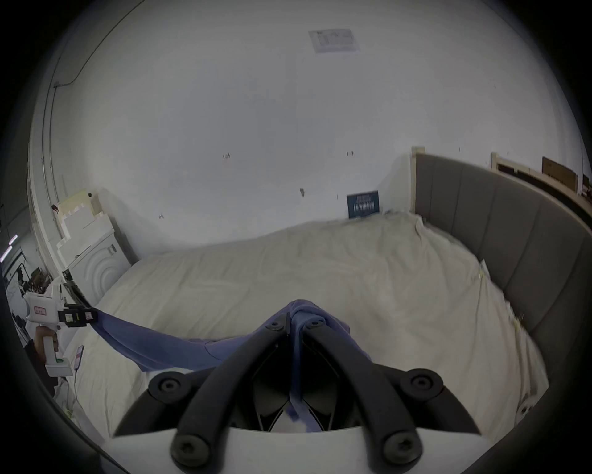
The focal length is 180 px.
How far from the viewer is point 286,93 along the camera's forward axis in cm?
63.8

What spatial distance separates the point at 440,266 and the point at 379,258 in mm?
204

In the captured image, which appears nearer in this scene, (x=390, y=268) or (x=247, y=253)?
(x=390, y=268)

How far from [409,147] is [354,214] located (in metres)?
0.480

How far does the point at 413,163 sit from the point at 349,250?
0.567 meters

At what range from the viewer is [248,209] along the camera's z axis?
0.926 m

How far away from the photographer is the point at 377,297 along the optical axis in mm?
404

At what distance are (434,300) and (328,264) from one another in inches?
13.61

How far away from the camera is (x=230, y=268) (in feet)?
2.294

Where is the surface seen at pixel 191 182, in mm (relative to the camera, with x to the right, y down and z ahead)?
(-600, -316, 857)

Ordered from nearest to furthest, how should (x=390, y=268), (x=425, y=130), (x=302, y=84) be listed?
(x=390, y=268) < (x=302, y=84) < (x=425, y=130)

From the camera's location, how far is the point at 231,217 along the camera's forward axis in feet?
3.127

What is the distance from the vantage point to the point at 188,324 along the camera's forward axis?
0.448 meters

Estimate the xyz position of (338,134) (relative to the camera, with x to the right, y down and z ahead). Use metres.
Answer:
(0.201, -0.487, 0.725)

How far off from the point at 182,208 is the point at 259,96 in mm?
783

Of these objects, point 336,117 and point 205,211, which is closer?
point 336,117

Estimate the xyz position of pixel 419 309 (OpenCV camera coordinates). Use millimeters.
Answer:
(292, 171, 326)

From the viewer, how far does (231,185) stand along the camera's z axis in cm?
86.4

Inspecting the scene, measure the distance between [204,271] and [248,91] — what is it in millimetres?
881

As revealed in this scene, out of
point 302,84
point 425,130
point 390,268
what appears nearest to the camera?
point 390,268

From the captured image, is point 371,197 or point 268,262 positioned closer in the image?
point 268,262

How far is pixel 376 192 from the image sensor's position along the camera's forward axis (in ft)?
2.775

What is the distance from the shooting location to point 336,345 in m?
0.067
